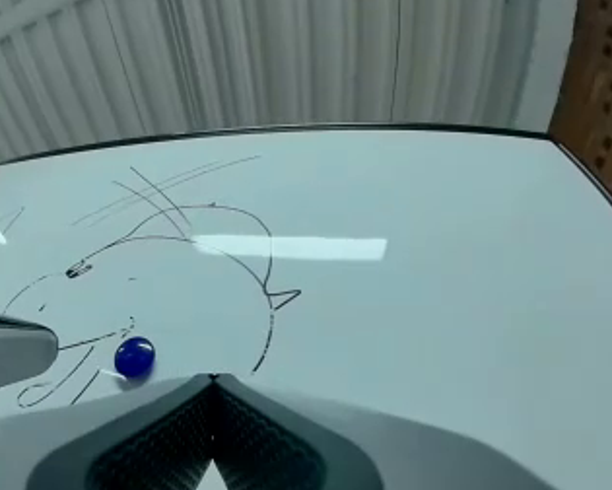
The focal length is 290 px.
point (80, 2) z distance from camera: 977 millimeters.
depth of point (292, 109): 1545 millimeters.
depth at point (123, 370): 160 millimeters.
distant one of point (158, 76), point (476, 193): Point (158, 76).
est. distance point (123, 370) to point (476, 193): 360 millimeters.
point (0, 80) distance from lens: 1162 millimeters.
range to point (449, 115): 1546 millimeters.
